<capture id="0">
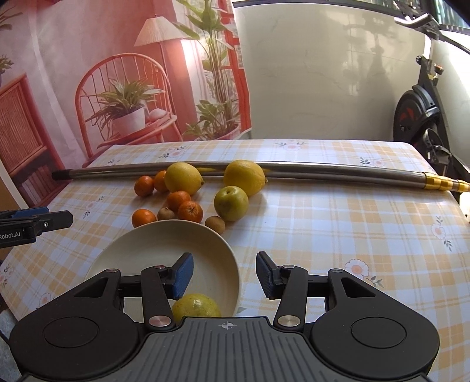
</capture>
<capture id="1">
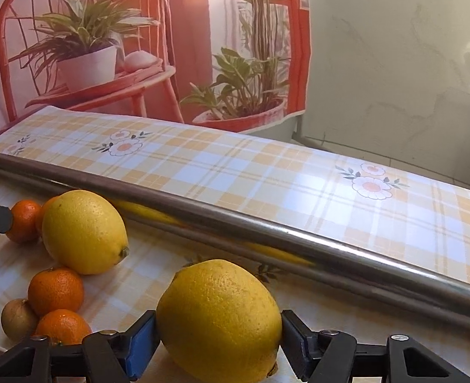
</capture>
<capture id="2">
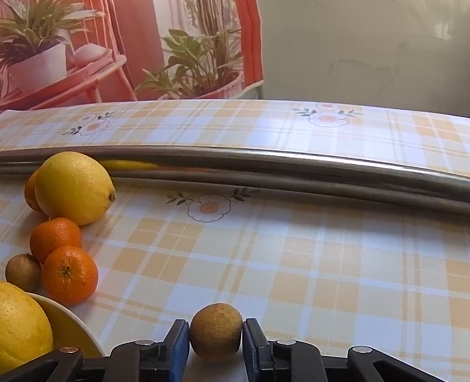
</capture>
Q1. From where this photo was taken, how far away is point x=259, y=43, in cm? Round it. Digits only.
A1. 110

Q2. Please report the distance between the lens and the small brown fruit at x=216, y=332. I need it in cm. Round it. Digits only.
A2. 12

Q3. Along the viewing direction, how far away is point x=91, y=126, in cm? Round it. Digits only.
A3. 40

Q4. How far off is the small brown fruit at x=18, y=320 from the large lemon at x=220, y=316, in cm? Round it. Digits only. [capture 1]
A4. 13

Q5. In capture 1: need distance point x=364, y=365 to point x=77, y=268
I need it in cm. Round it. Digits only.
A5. 17

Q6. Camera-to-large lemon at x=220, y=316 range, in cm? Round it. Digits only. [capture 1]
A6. 11

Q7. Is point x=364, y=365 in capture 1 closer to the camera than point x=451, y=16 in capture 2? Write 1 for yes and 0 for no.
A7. 1

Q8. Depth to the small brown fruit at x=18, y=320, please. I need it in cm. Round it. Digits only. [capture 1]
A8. 15

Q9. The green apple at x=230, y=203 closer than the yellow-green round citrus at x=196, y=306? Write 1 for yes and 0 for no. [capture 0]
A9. 0

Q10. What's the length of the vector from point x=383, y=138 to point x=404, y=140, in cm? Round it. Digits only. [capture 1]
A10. 9

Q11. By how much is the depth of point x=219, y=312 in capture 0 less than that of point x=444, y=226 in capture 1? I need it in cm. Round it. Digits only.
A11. 5

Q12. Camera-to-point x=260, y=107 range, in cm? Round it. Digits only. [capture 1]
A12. 99

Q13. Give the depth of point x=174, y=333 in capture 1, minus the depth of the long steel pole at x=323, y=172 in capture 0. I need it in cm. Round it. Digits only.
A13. -21

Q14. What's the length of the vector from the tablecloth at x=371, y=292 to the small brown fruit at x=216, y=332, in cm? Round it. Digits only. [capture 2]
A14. 10

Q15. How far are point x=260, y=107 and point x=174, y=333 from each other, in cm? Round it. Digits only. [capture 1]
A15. 95

